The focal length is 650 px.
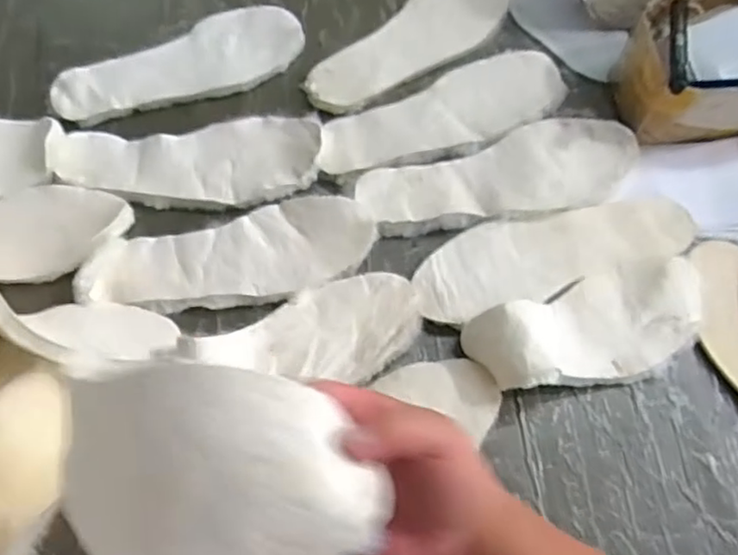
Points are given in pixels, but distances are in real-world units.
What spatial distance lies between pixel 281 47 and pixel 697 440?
0.560m

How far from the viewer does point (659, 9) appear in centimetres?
69.2

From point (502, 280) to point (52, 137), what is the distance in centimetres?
45.6

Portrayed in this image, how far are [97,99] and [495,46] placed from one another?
1.400ft

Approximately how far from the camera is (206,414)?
25.7 centimetres

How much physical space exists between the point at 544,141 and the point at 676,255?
163 mm

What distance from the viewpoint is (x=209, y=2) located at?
0.770 metres

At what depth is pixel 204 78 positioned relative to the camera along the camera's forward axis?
703mm

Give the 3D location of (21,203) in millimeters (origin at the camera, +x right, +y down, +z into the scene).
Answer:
(-333, -69, 600)

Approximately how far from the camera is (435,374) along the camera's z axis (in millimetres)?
565

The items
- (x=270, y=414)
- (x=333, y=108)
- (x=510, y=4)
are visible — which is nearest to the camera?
(x=270, y=414)

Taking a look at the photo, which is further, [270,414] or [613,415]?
[613,415]

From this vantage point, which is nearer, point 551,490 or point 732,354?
point 551,490

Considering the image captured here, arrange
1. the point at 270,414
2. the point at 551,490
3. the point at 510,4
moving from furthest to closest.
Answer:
1. the point at 510,4
2. the point at 551,490
3. the point at 270,414

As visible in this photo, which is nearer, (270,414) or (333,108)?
(270,414)

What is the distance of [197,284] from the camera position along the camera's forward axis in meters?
0.590

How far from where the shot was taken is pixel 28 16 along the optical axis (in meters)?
0.726

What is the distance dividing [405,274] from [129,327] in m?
0.260

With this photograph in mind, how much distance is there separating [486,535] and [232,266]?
0.372m

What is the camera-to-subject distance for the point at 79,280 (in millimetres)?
570

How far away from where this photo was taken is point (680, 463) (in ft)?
1.850

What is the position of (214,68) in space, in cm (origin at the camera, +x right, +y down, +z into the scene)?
(-17.0, -22.1, 70.7)

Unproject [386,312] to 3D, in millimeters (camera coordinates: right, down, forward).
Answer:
(13, 33, 593)
